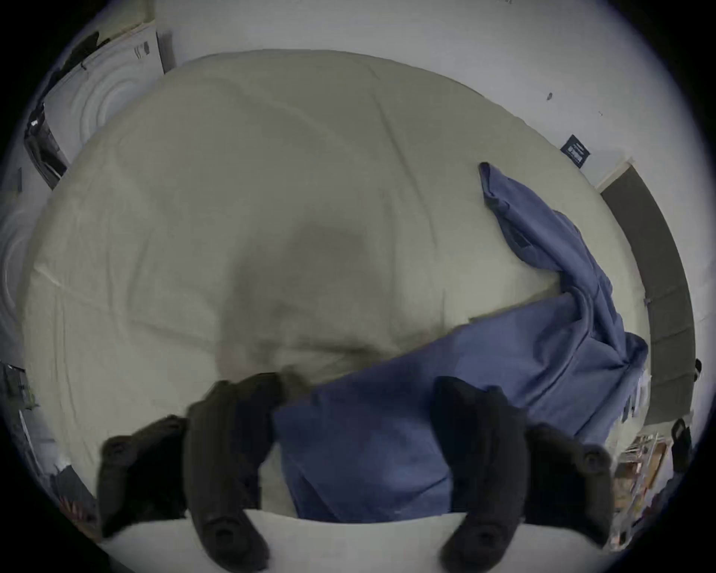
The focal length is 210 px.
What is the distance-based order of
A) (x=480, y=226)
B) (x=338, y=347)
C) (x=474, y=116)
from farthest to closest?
(x=474, y=116) > (x=480, y=226) > (x=338, y=347)

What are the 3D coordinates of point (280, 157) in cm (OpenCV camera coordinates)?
(-6.3, -10.5, 14.3)

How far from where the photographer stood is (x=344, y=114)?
0.18 metres

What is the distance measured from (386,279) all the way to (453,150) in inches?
7.55

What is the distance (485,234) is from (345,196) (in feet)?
0.39

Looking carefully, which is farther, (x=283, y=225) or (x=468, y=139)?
(x=468, y=139)

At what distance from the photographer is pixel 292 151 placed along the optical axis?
147mm

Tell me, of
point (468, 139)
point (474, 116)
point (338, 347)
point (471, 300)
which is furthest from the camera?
point (474, 116)

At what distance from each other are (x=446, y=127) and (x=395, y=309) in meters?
0.27

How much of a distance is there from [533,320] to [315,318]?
0.17 m

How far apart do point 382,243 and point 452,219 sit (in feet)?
0.22

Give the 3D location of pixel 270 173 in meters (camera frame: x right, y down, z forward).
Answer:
(-0.066, -0.085, 0.135)

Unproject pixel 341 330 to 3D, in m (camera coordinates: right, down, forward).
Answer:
(-0.009, 0.023, 0.109)

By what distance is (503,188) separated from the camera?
17.2 cm

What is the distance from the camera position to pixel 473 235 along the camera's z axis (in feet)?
0.49

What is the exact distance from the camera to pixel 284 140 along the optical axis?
15.1cm

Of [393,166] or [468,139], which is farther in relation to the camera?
[468,139]

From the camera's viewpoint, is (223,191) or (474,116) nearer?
(223,191)

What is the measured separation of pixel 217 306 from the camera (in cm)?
10.0

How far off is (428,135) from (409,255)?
17.4 centimetres

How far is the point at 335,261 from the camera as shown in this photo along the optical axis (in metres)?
0.12

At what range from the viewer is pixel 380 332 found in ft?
0.37

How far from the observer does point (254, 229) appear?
119 millimetres
